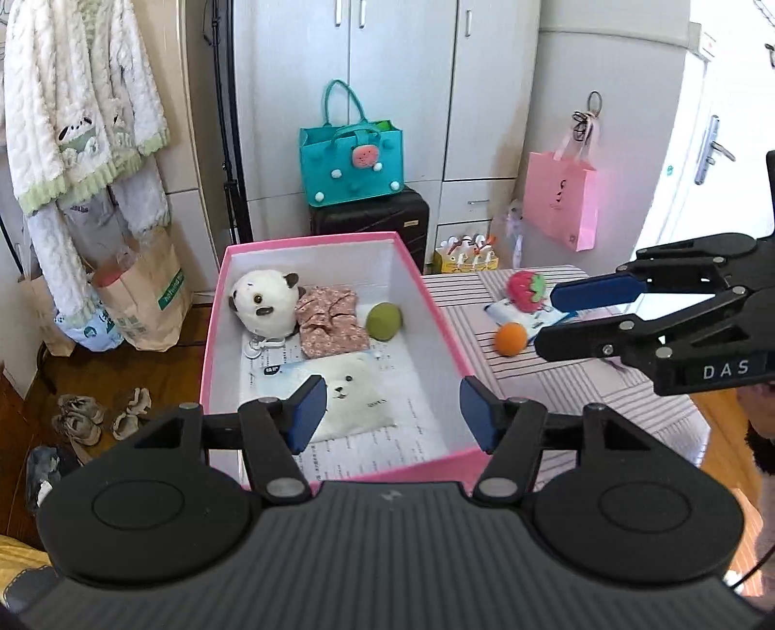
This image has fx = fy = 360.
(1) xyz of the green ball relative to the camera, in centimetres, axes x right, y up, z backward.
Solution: (-0.8, -2.7, -42.2)
